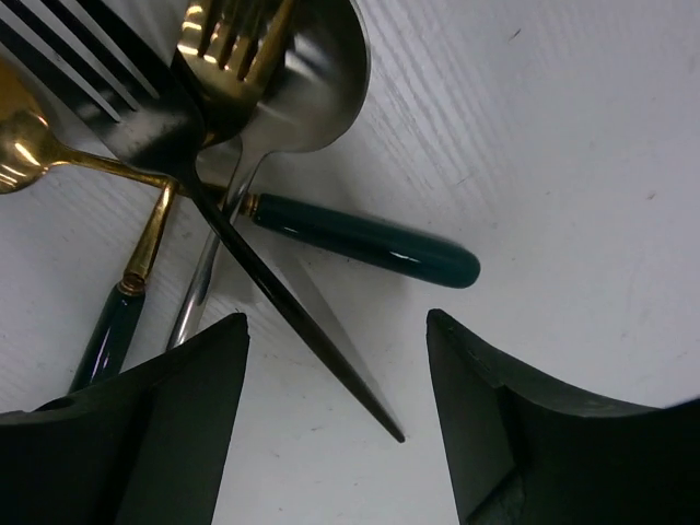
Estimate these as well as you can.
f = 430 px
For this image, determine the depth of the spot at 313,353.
17.5cm
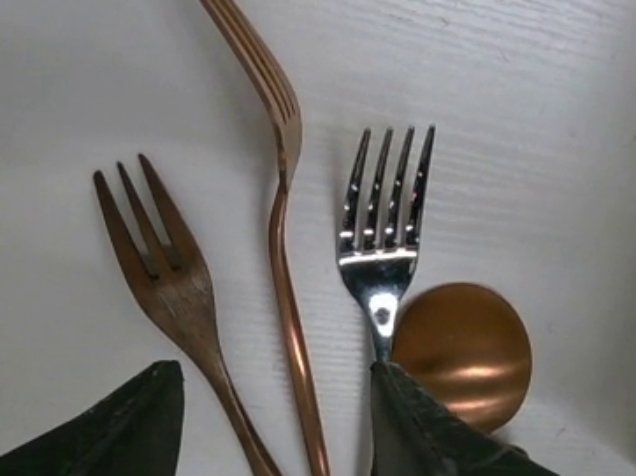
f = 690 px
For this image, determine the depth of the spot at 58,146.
19.7cm
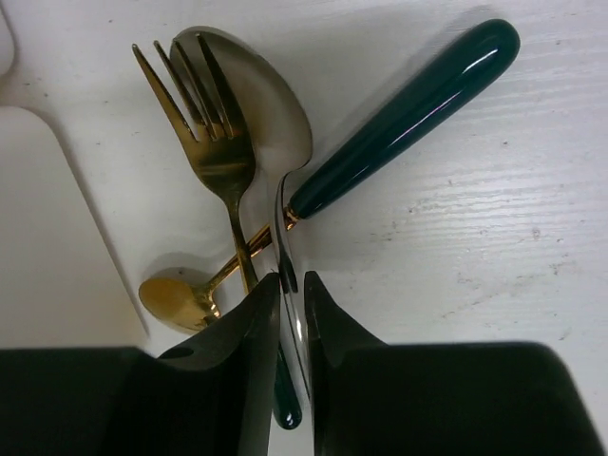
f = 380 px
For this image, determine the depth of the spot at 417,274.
14.8cm
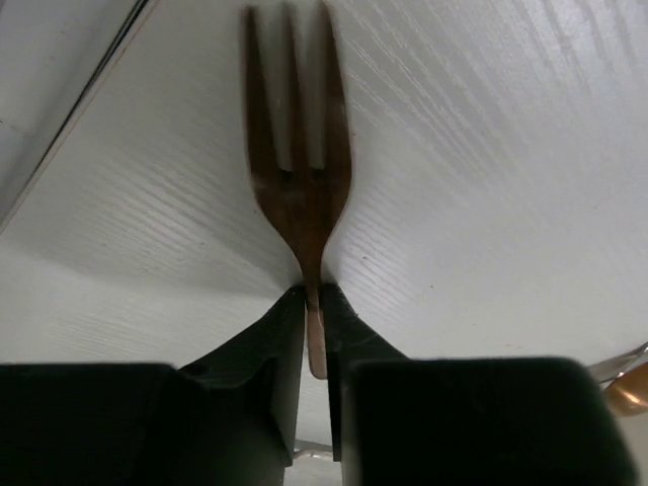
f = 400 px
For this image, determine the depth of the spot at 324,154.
9.4cm
